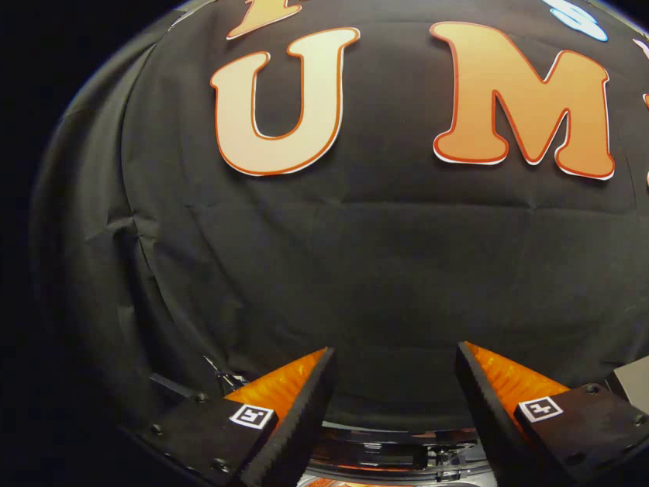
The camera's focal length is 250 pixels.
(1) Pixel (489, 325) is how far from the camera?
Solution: 41.6 cm
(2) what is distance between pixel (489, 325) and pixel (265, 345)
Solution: 62.3 cm
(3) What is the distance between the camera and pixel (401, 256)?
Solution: 41.8 cm
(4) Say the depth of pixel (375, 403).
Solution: 69.4 cm
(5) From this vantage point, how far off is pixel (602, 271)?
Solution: 27.2 cm
